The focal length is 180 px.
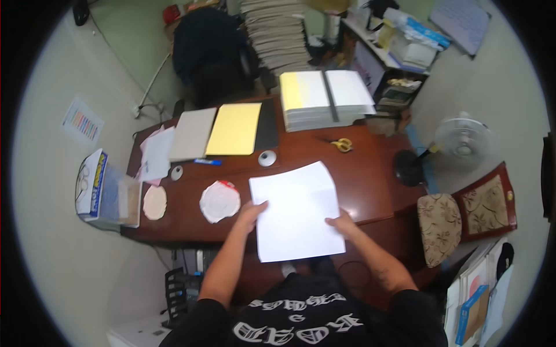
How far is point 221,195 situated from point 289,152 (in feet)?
1.050

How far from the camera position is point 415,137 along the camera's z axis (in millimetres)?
1303

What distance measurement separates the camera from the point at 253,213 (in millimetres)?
536

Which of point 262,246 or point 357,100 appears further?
point 357,100

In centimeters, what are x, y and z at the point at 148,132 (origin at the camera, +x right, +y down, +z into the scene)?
(-83.1, -27.2, 84.2)

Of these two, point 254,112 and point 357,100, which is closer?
point 357,100

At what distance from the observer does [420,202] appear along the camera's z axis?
2.802ft

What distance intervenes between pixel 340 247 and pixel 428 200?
2.670 ft

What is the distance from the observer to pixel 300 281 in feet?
1.641

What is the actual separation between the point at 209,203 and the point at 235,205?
0.110 m

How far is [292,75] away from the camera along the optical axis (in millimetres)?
650

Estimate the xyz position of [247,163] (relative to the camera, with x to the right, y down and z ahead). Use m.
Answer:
(-0.148, -0.056, 0.723)

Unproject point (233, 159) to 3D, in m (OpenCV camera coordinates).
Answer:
(-0.209, -0.070, 0.725)

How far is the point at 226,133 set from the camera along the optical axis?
0.762 m

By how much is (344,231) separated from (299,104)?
0.452 meters

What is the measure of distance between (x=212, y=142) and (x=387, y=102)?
1555 millimetres

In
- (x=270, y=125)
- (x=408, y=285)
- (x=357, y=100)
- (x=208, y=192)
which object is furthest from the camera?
(x=270, y=125)

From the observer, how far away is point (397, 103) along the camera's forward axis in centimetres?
134.0

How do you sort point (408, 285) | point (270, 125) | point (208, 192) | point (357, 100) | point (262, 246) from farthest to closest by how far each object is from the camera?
point (270, 125) → point (208, 192) → point (357, 100) → point (262, 246) → point (408, 285)

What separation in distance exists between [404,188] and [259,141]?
1.362 meters

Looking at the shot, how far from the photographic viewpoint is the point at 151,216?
651 mm

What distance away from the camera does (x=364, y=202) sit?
0.635 m

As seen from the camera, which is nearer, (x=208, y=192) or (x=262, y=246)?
(x=262, y=246)
